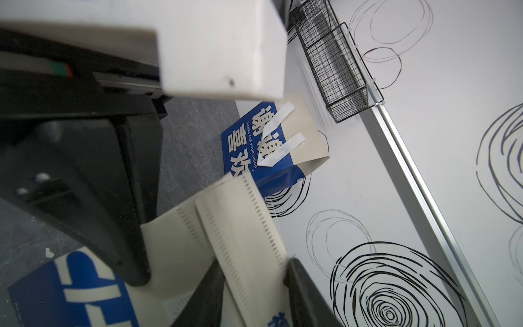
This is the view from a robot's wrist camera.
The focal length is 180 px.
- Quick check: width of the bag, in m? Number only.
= 0.258
